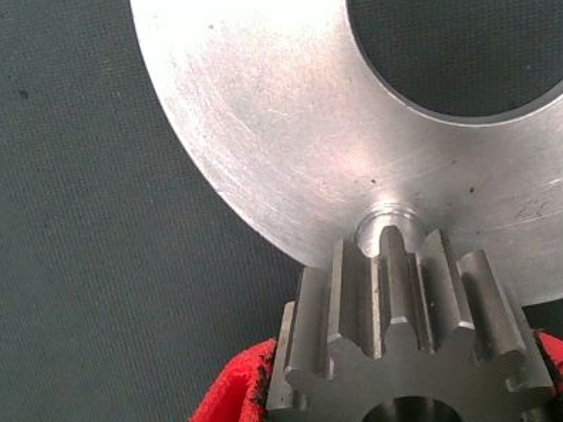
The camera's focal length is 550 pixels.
Along the camera's viewing axis, the carrier plate at pixel (x=249, y=115) is 116mm out.
Pixel (x=66, y=372) is at a depth of 158mm.
The distance from the camera to pixel (x=39, y=184) is 139mm.
In this photo, of the gear at pixel (x=403, y=414) and pixel (x=262, y=13), the one closer to the camera is the gear at pixel (x=403, y=414).
